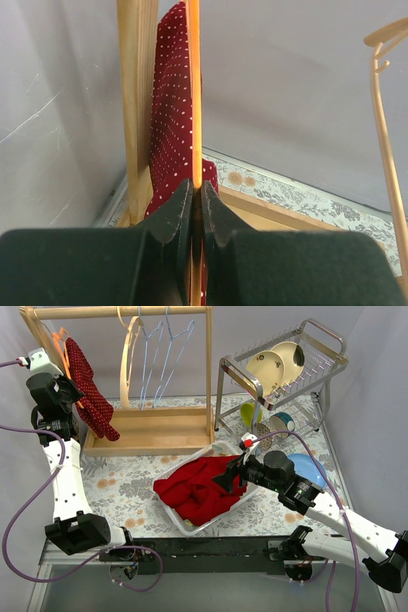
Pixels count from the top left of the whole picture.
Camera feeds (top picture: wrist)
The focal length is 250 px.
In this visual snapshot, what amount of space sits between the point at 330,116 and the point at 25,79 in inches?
21.30

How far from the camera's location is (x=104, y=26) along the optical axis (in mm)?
328

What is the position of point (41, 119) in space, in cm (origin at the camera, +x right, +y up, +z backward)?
(-17.6, 4.1, -27.6)

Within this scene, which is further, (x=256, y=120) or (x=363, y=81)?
(x=256, y=120)

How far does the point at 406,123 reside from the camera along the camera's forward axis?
0.501 meters

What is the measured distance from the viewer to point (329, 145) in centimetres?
59.4

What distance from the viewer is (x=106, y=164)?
0.506 metres

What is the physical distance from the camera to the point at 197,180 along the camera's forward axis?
13.5 cm

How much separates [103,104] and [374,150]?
588 mm

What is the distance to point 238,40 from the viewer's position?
46.7 centimetres

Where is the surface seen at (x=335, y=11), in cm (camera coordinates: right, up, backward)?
(21.7, 22.8, -39.1)

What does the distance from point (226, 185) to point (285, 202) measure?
0.158 meters

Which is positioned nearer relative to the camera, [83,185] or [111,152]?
[83,185]

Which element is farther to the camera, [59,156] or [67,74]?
[59,156]

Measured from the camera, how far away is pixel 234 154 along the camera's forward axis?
0.702 metres

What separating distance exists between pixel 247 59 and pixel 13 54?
390mm

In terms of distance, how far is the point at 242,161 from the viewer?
2.306 feet

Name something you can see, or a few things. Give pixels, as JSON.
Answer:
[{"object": "orange hanger", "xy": [194, 95]}, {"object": "dotted skirt", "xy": [168, 115]}]
